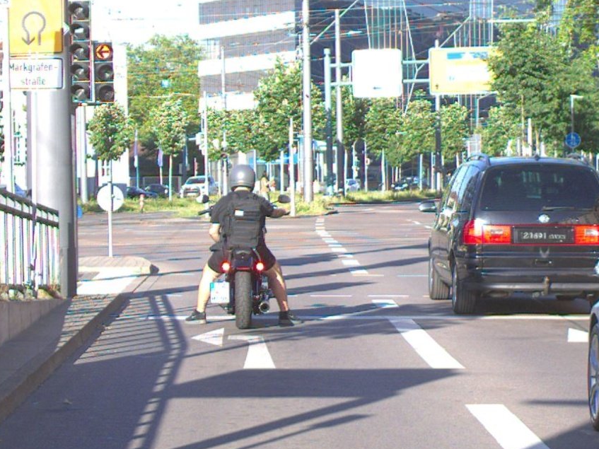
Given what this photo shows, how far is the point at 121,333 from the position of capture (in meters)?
23.4

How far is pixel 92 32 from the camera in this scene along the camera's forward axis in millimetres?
26766

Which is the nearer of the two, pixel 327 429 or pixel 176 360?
pixel 327 429

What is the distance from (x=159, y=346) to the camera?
2161 cm

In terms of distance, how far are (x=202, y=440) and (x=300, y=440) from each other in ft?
1.89

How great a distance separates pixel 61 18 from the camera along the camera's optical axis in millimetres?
23869

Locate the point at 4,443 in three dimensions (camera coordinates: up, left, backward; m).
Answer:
(-1.23, 1.67, -13.73)

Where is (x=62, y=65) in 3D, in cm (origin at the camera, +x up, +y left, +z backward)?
(155, 233, -2377)

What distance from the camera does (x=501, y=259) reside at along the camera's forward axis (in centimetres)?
2523

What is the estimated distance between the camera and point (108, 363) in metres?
19.7

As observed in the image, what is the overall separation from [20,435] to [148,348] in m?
7.21

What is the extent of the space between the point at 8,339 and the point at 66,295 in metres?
6.96

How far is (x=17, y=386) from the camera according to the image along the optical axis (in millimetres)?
16160

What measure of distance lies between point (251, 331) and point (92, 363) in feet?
13.4

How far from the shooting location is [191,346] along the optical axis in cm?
2164

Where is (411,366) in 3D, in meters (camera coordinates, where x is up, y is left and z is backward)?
(-1.13, -0.90, -19.41)

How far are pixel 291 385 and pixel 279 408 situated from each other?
1771 millimetres

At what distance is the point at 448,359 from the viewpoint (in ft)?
66.2

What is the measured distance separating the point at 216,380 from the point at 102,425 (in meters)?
3.35
